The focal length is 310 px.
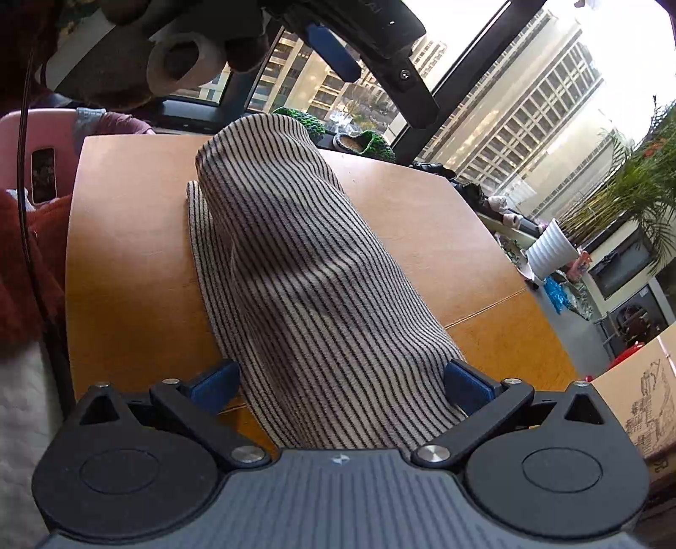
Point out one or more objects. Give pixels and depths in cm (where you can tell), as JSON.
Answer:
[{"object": "wooden table", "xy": [126, 253], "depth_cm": 17.3}, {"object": "pink chair", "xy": [59, 126]}]

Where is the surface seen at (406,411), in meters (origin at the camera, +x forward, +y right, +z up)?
(0.126, 0.028, -0.053)

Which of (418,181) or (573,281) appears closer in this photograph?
(418,181)

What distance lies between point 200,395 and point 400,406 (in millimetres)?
82

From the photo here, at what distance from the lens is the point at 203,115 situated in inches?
30.55

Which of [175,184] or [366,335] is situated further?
[175,184]

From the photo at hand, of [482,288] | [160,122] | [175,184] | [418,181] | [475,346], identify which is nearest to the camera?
[175,184]

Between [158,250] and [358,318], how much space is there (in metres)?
0.143

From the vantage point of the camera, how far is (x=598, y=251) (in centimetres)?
290.6

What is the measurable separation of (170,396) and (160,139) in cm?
27.8

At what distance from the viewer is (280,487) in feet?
0.151

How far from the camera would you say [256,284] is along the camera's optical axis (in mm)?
156

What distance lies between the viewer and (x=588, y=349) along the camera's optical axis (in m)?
2.079

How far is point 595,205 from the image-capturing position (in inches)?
60.29

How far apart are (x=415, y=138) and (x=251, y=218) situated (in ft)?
3.746

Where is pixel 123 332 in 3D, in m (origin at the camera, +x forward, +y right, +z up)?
(0.147, -0.124, -0.026)

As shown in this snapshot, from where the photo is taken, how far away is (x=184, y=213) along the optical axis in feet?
0.706

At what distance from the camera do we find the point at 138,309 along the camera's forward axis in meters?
0.160
